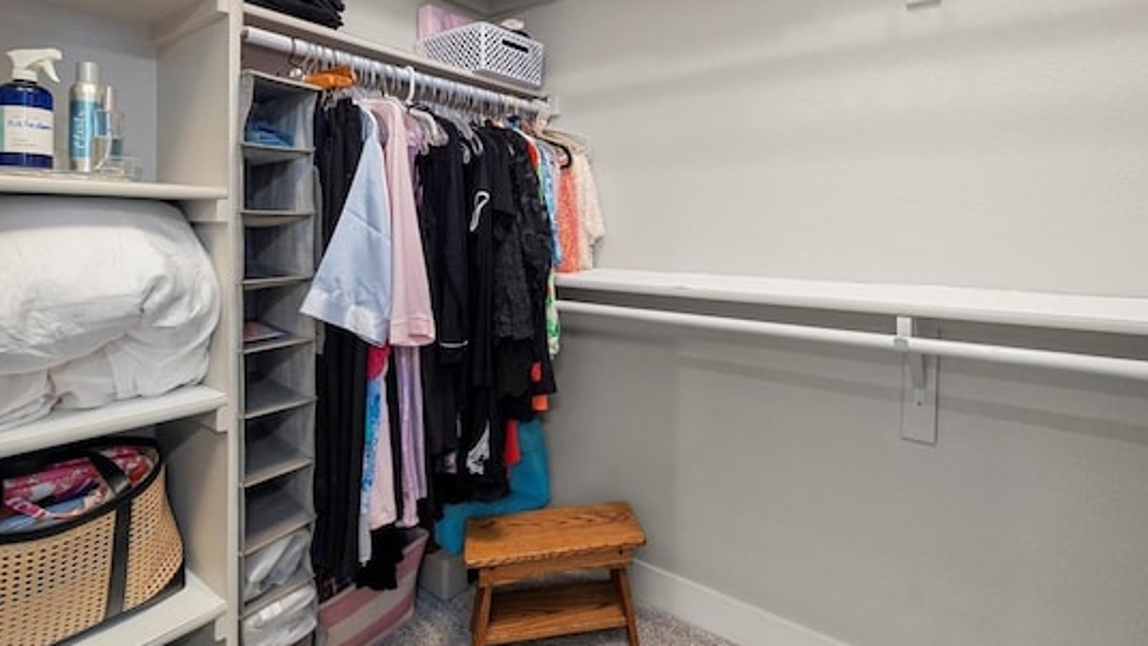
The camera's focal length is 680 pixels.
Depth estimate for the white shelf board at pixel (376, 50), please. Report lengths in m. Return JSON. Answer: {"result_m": 1.769}
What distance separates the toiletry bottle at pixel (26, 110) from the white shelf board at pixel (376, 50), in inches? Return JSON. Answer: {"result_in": 29.2}
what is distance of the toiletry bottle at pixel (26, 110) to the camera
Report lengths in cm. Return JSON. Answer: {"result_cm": 124.7}
